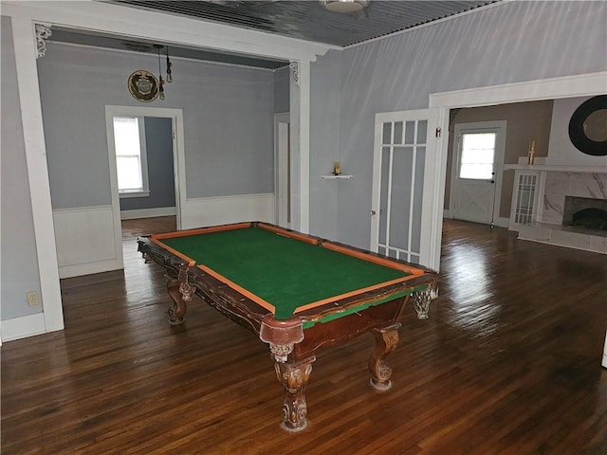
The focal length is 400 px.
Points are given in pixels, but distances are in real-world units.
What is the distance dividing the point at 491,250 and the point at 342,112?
10.9 ft

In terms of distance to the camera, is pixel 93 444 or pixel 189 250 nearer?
pixel 93 444

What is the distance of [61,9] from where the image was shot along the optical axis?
122 inches

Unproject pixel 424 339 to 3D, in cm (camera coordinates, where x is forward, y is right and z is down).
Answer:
(328, 100, 93)

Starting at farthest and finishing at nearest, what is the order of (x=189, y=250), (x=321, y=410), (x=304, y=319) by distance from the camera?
(x=189, y=250)
(x=321, y=410)
(x=304, y=319)

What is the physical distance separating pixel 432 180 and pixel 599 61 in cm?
154

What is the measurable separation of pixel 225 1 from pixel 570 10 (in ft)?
8.37

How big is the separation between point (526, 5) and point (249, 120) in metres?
4.08

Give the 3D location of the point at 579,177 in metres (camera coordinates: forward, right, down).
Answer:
(6.57, 4.58, -0.82)

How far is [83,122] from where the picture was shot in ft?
15.6

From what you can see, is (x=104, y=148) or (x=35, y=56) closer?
(x=35, y=56)

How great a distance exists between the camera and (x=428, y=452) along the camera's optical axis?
6.68 feet

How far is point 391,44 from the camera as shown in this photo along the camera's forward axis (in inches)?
165

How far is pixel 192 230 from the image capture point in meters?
3.59

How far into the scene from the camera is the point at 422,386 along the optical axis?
2623 millimetres

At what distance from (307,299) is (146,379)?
1404 mm

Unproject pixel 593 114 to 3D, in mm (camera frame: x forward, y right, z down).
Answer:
(6203, 4530, -1772)

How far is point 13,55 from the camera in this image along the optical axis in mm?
2973

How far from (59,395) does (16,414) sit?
0.23 m

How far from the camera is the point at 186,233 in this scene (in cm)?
353

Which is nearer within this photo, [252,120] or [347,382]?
[347,382]

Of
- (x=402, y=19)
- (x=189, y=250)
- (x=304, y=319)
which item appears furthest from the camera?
(x=402, y=19)

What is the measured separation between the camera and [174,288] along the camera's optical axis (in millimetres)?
3480
